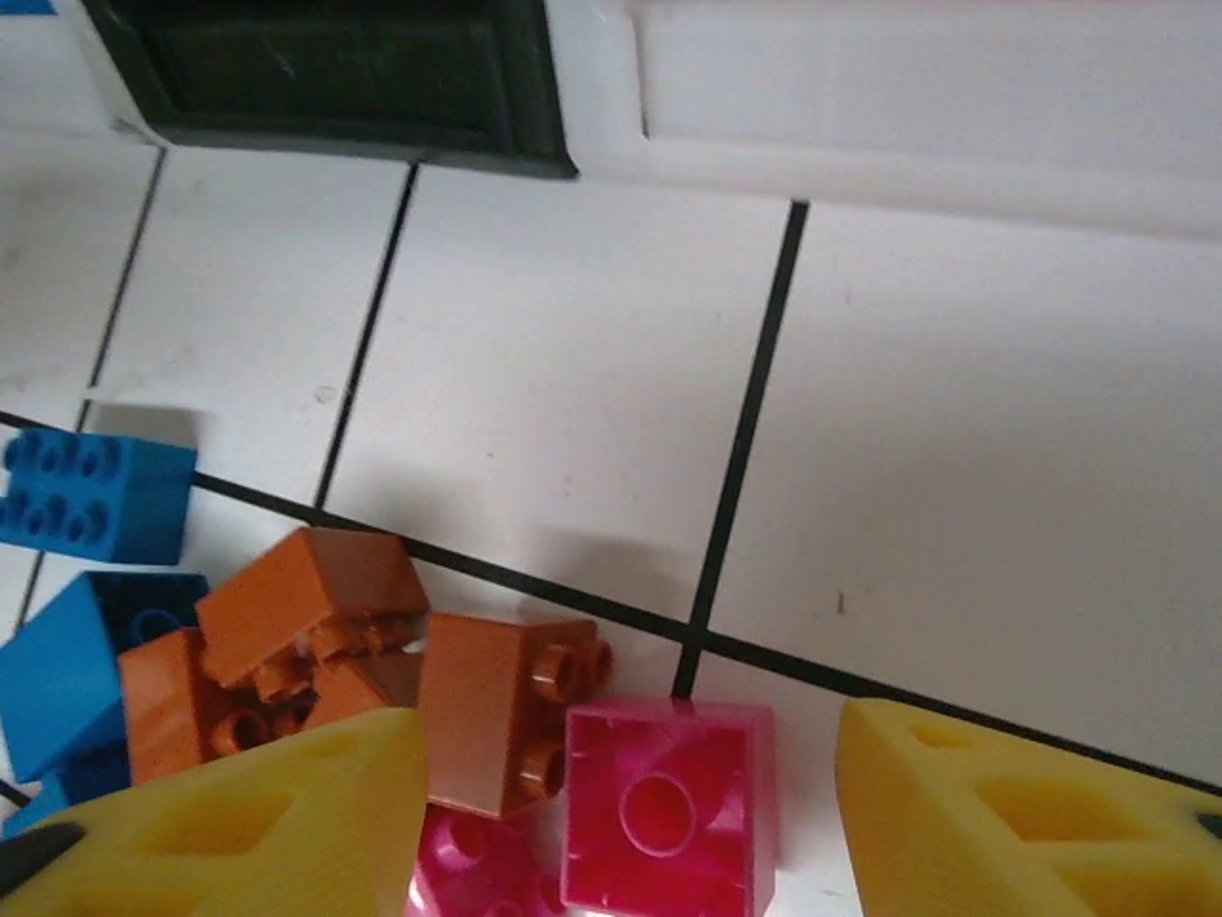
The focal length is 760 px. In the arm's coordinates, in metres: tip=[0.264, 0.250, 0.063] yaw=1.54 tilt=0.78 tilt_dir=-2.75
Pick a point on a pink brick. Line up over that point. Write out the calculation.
Pink brick: pixel (673, 807)
Where the gripper would land: (703, 719)
Gap right in the image ≈ -0.006 m
Gap up in the image ≈ -0.013 m
Image right, in the arm's axes = (cos(yaw), sin(yaw)) = (cos(1.54), sin(1.54)) = (0.031, 1.000)
Image up, in the arm's axes = (-sin(yaw), cos(yaw)) = (-1.000, 0.031)
Move = gap right · image right + gap up · image up = -0.006 · (0.031, 1.000) + (-0.013) · (-1.000, 0.031) = (0.013, -0.006) m
New position = tip + move = (0.264, 0.250) + (0.013, -0.006) = (0.277, 0.244) m
Distance to move = √(0.013² + (-0.006)²) = 0.014 m
Lined up before moving (within 0.02 m)? 0.014 < 0.02, so yes
